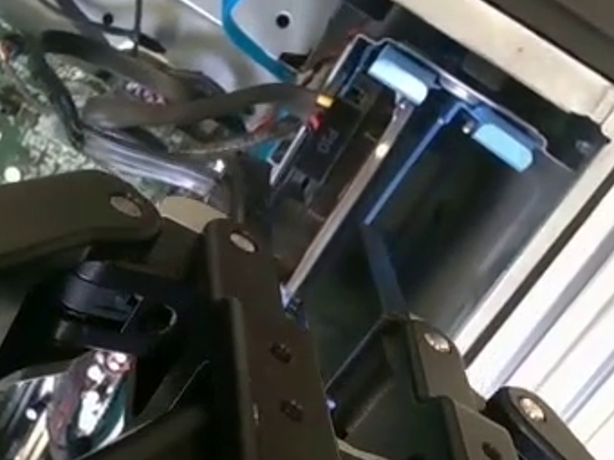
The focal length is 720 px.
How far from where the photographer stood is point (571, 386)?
14.62 inches

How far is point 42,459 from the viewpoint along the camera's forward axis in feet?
1.266

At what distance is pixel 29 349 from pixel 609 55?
141 millimetres

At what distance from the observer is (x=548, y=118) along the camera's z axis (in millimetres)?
189

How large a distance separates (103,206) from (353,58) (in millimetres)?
102

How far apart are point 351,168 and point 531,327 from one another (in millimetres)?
205

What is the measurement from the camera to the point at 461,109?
0.714ft

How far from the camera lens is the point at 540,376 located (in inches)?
14.68

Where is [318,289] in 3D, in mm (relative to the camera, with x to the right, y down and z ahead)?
(3, 18, 219)

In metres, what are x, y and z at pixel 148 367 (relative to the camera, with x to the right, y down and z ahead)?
(-0.026, 0.022, 0.115)

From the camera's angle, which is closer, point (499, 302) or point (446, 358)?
point (446, 358)

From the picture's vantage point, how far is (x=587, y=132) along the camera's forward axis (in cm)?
18.0

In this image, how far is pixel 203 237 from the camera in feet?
0.401

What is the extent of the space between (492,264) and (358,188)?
4.6cm

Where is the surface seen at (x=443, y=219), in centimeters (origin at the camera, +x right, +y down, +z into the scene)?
(6.4, -0.5, 34.0)

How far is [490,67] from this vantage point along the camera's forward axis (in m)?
0.181

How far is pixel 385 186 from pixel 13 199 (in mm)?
151

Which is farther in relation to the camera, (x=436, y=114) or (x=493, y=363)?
(x=493, y=363)

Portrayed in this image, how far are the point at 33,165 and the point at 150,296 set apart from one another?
272 mm

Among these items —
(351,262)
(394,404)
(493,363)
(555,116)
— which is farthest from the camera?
(493,363)

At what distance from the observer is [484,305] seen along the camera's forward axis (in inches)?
7.60

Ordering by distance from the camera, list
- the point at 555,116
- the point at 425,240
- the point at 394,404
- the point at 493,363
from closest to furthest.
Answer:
1. the point at 394,404
2. the point at 555,116
3. the point at 425,240
4. the point at 493,363

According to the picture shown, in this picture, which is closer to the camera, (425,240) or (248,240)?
(248,240)
